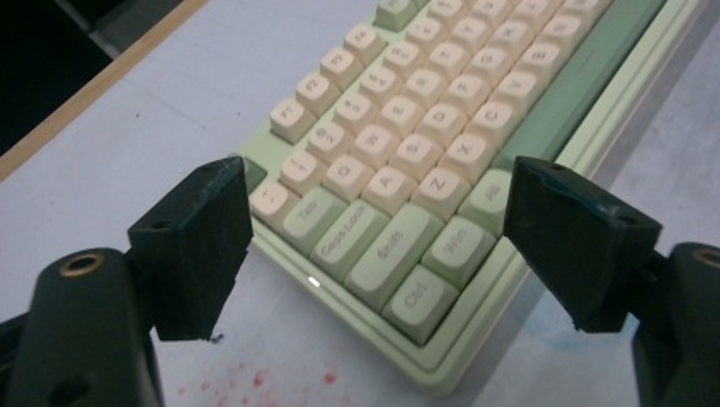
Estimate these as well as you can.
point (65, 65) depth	1.304 metres.
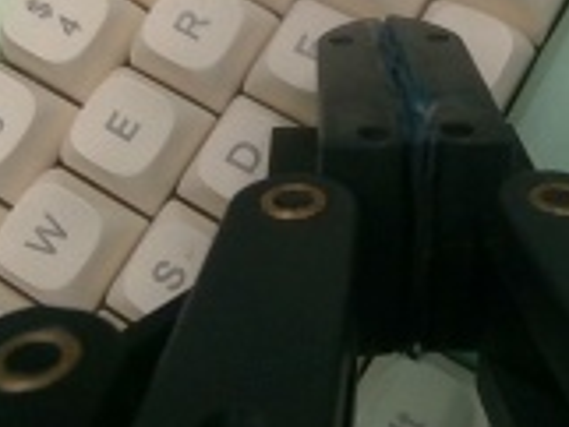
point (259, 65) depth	0.114 metres.
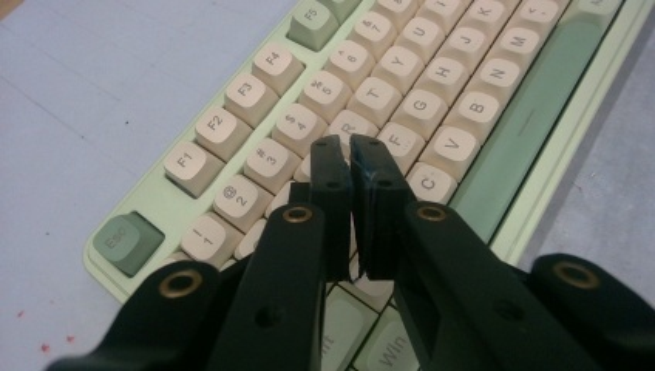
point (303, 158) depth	0.135 metres.
